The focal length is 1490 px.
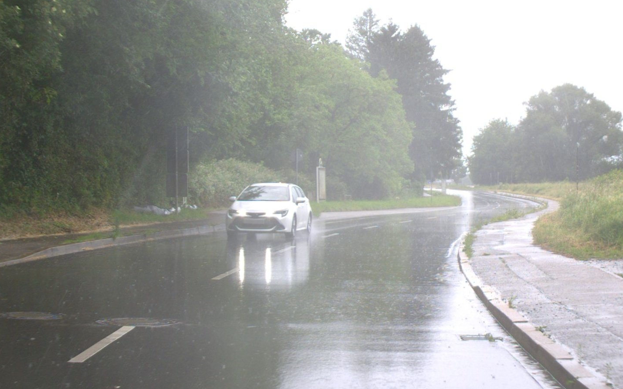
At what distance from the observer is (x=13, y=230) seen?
3187 centimetres

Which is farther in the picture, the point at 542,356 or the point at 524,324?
the point at 524,324

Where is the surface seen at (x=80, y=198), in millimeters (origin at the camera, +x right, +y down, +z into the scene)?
(-5912, 102, 38171)

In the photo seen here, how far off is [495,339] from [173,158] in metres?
34.8

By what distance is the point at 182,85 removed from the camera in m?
44.2

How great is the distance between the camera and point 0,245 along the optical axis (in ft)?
91.5

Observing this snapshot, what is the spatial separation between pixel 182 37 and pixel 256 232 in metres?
5.68

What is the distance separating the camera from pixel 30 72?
2864 cm

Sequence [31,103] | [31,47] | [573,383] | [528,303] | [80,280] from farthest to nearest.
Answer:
[80,280] → [31,103] → [31,47] → [528,303] → [573,383]

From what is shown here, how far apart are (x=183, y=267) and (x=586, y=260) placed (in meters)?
26.0

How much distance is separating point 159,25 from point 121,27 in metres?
2.43

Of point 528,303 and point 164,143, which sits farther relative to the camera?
point 164,143

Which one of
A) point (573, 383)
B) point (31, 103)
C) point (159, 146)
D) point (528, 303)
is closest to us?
point (573, 383)

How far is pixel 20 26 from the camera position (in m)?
27.7

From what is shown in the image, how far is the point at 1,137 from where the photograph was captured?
30.5 m

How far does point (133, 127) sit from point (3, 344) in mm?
12618

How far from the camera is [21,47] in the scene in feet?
90.2

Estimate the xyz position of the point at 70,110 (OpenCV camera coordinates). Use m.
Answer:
(-5.70, -1.97, 35.16)

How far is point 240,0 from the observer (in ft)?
136

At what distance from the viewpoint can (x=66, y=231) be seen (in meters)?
34.2

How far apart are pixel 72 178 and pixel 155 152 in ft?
30.7

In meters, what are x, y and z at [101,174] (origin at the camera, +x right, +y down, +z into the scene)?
(-5.49, -0.53, 38.87)
